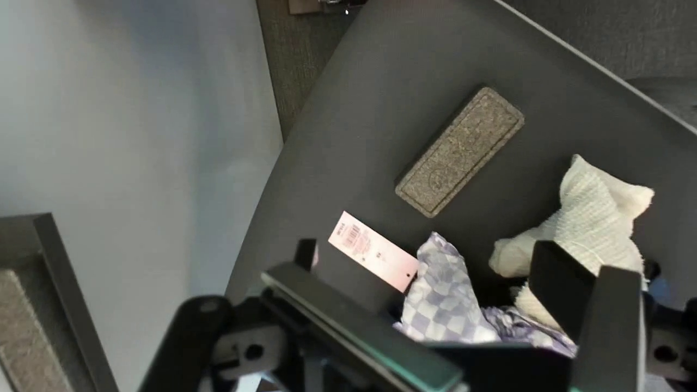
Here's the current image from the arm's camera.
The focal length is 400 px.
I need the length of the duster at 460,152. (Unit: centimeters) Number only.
13.4
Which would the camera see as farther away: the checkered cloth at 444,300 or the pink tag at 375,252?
pink tag
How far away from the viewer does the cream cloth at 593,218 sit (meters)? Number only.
0.342
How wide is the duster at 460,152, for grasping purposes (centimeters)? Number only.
5.1
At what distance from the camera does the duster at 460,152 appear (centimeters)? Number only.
38.5
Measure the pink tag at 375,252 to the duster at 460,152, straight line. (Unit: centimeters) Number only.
14.3
